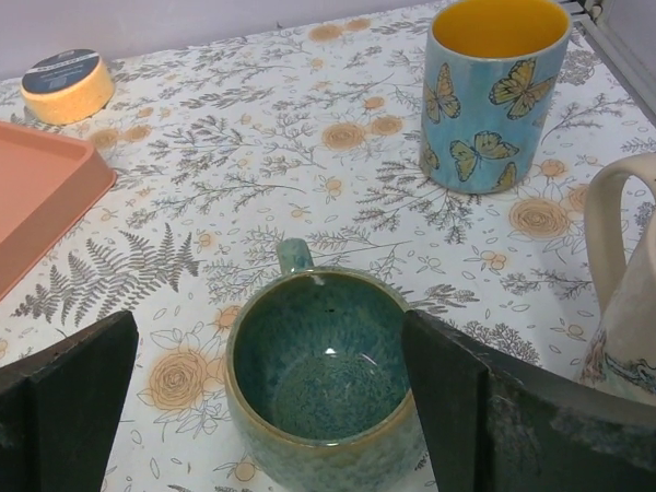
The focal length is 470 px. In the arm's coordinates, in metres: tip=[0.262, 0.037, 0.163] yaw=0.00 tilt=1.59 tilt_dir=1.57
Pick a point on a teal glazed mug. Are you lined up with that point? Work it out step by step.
Teal glazed mug: at (325, 419)
Going straight down, the gripper lands at: (326, 471)
Offset right in the image ≈ 0.004 m
Offset up in the image ≈ 0.016 m
Image right, in the arm's axes = (cos(yaw), sin(yaw)) = (cos(0.00), sin(0.00)) = (1.000, 0.000)
Image up, in the arm's axes = (-sin(yaw), cos(yaw)) = (0.000, 1.000)
Move = offset right · image right + offset up · image up = 0.004 · (1.000, 0.000) + 0.016 · (0.000, 1.000) = (0.004, 0.016) m
Target = tip + move = (0.262, 0.037) + (0.004, 0.016) = (0.266, 0.053) m
Distance to move = √(0.004² + 0.016²) = 0.016 m
Lined up (within 0.02 m)? 0.016 < 0.02, so yes
